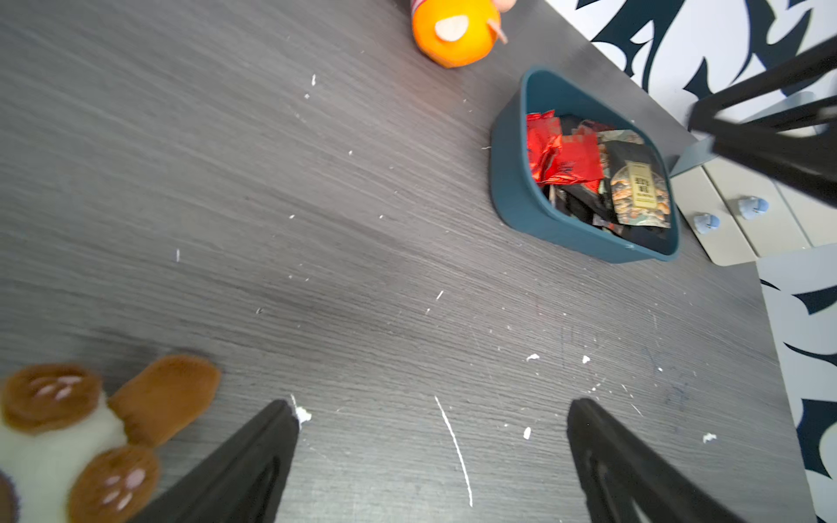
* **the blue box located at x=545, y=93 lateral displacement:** 137 millimeters to the right
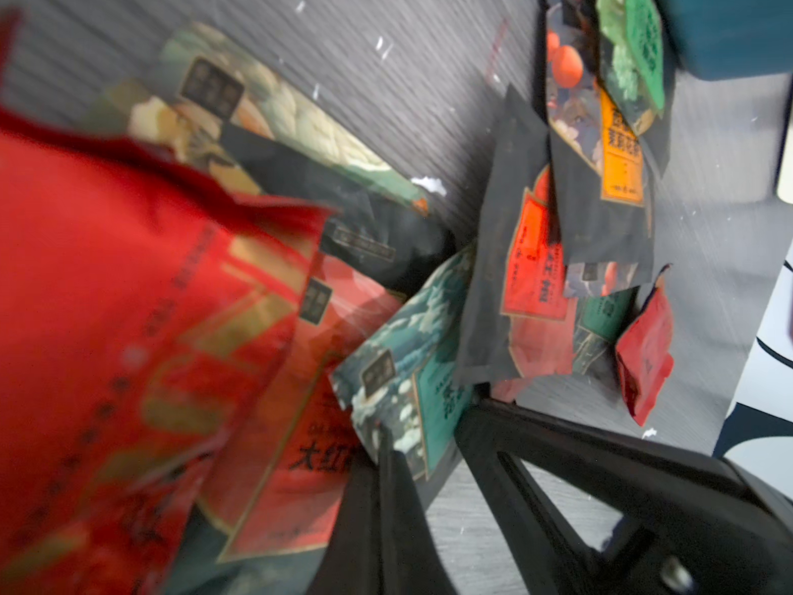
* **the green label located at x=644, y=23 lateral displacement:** 111 millimeters to the right
